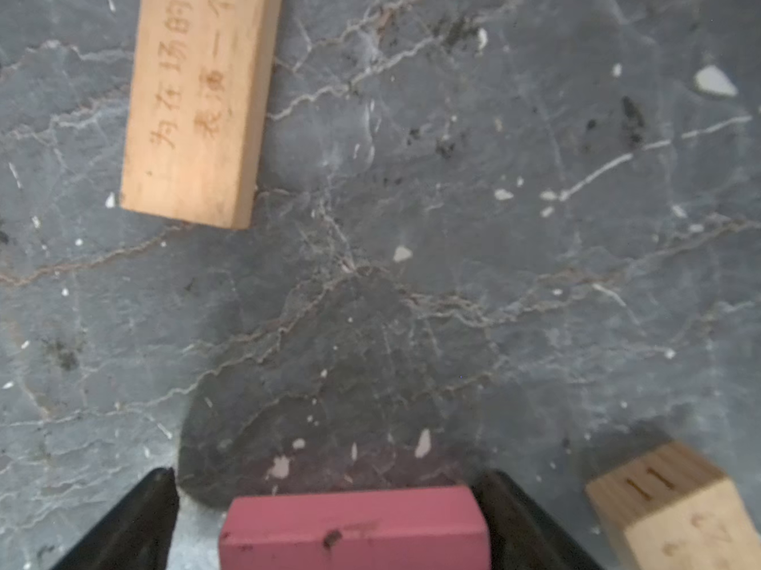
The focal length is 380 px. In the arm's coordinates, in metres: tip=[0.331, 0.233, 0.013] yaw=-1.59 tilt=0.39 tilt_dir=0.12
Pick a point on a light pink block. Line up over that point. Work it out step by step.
Light pink block: at (354, 542)
Spot straight below the gripper: (335, 487)
Error right in the image ≈ 0.005 m
Error up in the image ≈ -0.001 m
Image right, in the arm's axes = (cos(yaw), sin(yaw)) = (cos(-1.59), sin(-1.59)) = (-0.019, -1.000)
Image up, in the arm's axes = (-sin(yaw), cos(yaw)) = (1.000, -0.019)
Move = error right × image right + error up × image up = 0.005 × (-0.019, -1.000) + (-0.001) × (1.000, -0.019) = (-0.001, -0.005) m
Goal = tip + move = (0.331, 0.233) + (-0.001, -0.005) = (0.330, 0.228) m
Distance to move = √((-0.001)² + (-0.005)²) = 0.005 m
Lined up before moving (within 0.02 m)? 0.005 < 0.02, so yes
